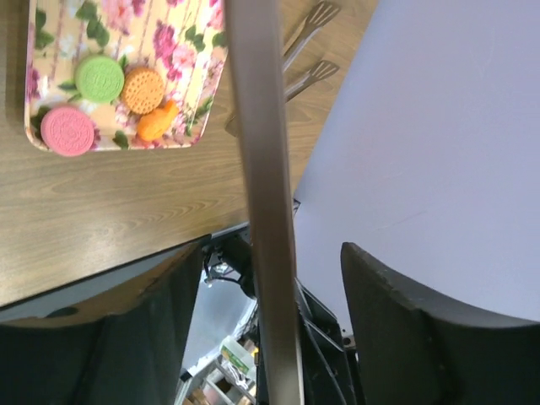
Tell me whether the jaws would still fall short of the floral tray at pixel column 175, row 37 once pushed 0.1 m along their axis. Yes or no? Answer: yes
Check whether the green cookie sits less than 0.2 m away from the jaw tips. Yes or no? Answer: no
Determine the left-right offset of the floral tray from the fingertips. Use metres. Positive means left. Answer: +0.102
